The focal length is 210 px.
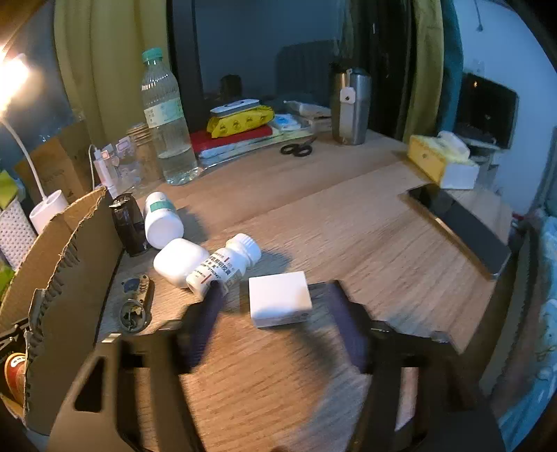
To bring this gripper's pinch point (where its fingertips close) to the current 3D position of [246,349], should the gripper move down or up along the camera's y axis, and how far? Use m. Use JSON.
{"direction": "down", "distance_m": 0.047}

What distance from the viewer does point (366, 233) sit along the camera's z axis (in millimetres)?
204

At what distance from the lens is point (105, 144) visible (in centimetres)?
35.0

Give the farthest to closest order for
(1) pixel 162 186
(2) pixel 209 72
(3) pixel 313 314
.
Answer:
1. (2) pixel 209 72
2. (1) pixel 162 186
3. (3) pixel 313 314

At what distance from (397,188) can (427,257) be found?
12.8 cm

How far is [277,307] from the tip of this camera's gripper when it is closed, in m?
0.015

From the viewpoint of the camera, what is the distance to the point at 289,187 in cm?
28.3

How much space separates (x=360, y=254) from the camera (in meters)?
0.185

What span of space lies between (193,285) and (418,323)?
17.2 cm

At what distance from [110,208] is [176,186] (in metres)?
0.155

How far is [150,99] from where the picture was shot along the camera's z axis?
22.9 centimetres

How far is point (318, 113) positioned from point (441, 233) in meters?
0.370

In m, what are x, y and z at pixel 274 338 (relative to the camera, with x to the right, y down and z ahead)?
(0.000, 0.077, 0.135)

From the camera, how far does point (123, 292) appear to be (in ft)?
0.527

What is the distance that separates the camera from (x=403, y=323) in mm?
129

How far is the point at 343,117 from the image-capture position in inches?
13.57

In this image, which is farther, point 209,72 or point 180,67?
point 209,72

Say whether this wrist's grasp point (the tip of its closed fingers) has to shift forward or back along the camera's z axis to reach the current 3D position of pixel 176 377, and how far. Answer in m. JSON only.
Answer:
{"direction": "back", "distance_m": 0.083}

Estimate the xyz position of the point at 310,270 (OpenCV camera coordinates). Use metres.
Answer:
(0.030, 0.036, 0.179)

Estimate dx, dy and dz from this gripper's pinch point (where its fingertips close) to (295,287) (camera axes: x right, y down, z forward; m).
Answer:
(0.013, 0.004, 0.013)

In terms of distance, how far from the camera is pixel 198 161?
388mm

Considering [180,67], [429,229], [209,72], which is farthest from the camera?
[209,72]

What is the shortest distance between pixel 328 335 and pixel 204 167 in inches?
13.34

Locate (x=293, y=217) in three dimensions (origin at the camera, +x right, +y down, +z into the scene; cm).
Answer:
(2.0, -1.2, 23.5)

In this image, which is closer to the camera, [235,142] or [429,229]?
[429,229]

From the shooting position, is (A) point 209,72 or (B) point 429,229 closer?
(B) point 429,229

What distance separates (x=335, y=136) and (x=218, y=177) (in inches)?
9.85
